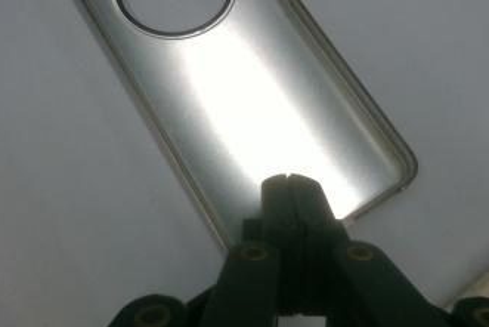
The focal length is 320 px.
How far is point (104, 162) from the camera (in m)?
0.129
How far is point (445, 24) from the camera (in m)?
0.145
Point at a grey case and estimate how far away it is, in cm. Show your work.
Position in the image: (256, 89)
Endpoints: (161, 143), (331, 43)
Apparent size = √((331 - 161)² + (143 - 43)²) = 197 px
Real size ≈ 8.5 cm
Depth = focal length · real size / apparent size = 320 · 8.5 / 197 = 13.8 cm
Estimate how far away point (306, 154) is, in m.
0.131
